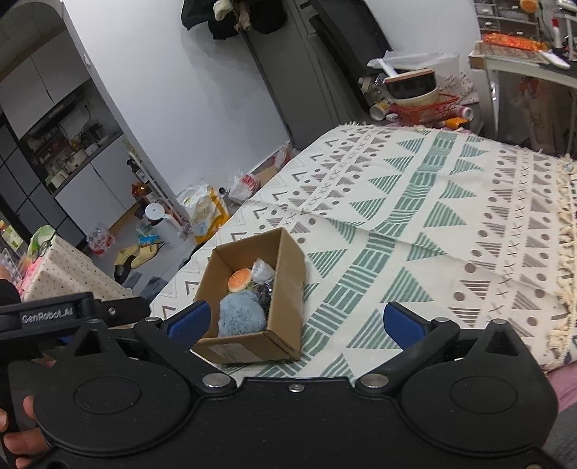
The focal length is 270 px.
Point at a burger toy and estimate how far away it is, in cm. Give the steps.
Position in the image: (239, 280)
Edges: (227, 285), (252, 275)
Apparent size = √((252 - 227)² + (285 - 275)²) = 27 px
True size ≈ 5.1 cm
Distance from the camera = focal length × true size / apparent size = 270 × 5.1 / 27 = 51.0 cm
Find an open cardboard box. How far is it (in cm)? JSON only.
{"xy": [285, 285], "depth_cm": 37.4}
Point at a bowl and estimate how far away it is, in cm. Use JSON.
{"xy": [418, 98], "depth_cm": 61.2}
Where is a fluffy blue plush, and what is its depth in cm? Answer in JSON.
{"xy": [239, 314], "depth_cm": 35.5}
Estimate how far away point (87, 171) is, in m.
1.85
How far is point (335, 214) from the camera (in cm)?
55.9
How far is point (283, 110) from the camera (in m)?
1.72
